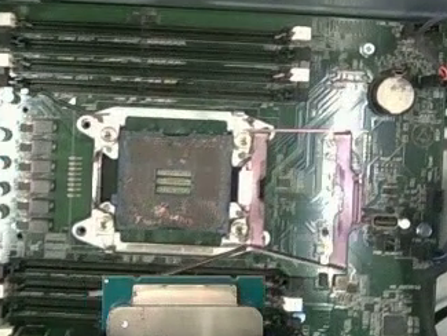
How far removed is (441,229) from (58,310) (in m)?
0.209

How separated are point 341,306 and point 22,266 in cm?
17.1

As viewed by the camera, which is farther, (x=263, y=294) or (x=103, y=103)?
(x=103, y=103)

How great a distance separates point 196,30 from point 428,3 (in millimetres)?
114

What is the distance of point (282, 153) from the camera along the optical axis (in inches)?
11.65

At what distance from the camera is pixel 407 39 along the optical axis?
30.2 centimetres

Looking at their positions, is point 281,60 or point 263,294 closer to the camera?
point 263,294

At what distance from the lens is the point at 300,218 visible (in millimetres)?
300

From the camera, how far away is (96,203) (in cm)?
28.1

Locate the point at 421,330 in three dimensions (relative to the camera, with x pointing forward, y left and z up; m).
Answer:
(0.313, -0.106, -0.087)

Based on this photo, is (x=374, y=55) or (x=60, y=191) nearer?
(x=60, y=191)

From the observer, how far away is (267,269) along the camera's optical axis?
0.967 ft

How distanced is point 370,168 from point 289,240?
0.058 metres

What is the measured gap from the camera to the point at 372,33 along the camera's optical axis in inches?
11.78

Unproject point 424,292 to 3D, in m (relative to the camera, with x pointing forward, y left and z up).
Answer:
(0.300, -0.103, -0.064)

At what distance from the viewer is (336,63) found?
0.297m

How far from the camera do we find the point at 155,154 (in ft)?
0.931

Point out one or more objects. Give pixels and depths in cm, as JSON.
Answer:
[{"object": "bare socket", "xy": [174, 179], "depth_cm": 28.6}]
